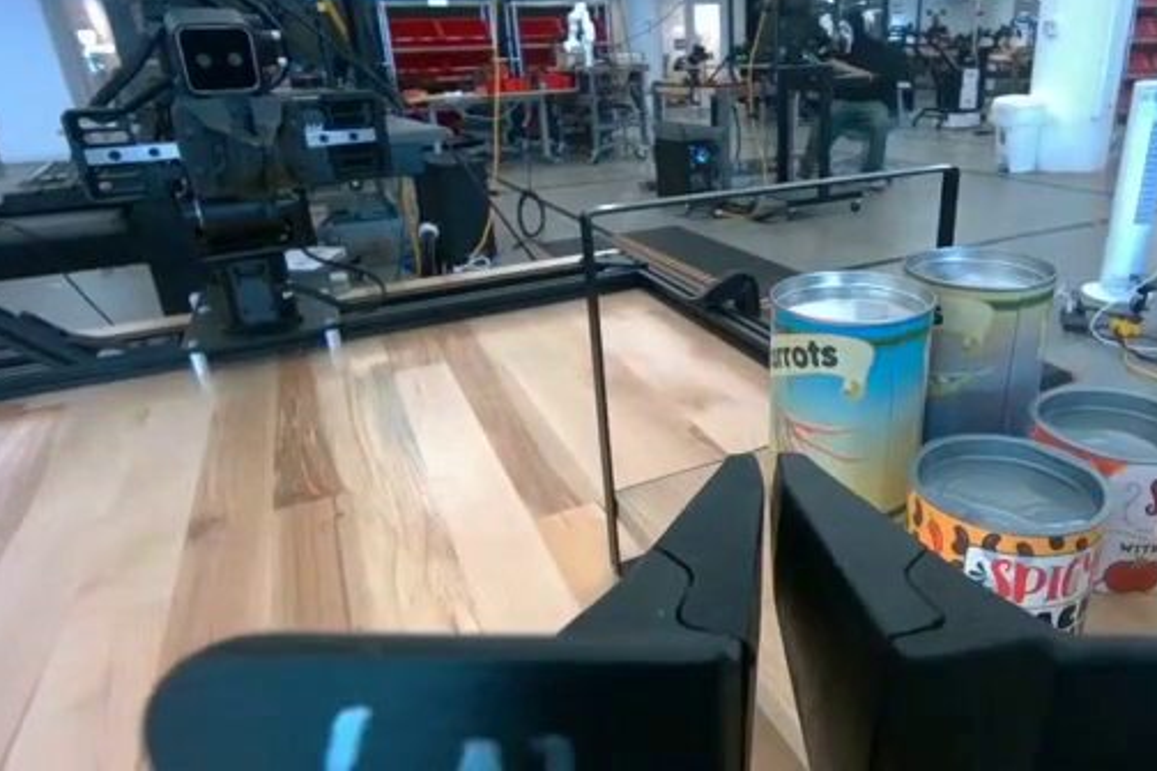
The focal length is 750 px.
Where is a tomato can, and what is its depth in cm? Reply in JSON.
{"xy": [1142, 440], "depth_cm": 27.7}
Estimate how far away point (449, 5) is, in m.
4.514
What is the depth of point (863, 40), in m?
4.886
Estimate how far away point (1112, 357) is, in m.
2.727
